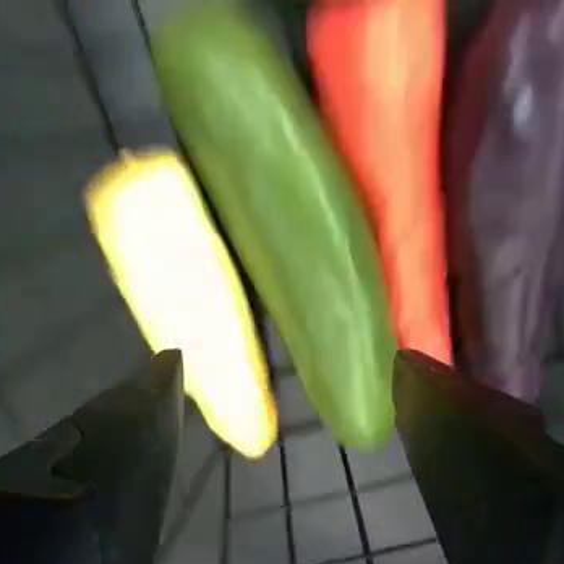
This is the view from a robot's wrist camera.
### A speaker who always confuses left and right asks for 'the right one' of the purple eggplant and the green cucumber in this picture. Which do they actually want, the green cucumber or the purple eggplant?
The green cucumber.

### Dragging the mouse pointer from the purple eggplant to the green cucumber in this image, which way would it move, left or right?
Left.

